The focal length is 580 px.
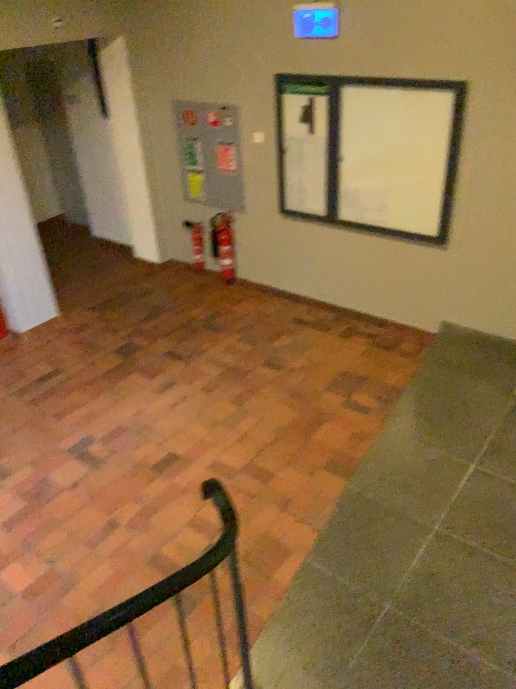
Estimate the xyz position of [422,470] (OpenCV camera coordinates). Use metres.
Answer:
(0.95, 0.77, 3.33)

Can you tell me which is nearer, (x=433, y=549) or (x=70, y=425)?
(x=433, y=549)

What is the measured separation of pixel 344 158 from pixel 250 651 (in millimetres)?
3554

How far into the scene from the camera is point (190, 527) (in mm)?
3258

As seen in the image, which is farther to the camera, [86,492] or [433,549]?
[86,492]

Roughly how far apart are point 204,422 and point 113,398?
786 mm

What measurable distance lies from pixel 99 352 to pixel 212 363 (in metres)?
1.02

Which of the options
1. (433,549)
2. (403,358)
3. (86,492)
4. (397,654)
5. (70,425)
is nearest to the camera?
(397,654)

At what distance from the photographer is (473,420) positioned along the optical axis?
3.66 m

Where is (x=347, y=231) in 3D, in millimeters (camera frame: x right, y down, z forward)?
(760, -892, 4887)

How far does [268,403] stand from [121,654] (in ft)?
6.47

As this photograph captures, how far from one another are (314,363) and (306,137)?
1848 mm

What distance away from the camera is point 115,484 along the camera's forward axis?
358 centimetres

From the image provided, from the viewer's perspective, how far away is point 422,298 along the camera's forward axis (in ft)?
15.5

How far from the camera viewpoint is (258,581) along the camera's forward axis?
2.96m

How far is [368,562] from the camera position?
2828mm

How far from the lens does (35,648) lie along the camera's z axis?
8.87 feet

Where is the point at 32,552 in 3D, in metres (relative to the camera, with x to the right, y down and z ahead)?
(-1.24, 1.18, 3.19)

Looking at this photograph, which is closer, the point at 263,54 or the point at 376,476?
the point at 376,476

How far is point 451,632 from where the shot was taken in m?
2.51

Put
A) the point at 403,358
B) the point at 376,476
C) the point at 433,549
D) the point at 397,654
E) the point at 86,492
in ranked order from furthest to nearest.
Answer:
the point at 403,358, the point at 86,492, the point at 376,476, the point at 433,549, the point at 397,654

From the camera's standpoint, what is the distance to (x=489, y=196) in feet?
13.1

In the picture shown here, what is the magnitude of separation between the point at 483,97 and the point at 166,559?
11.3ft
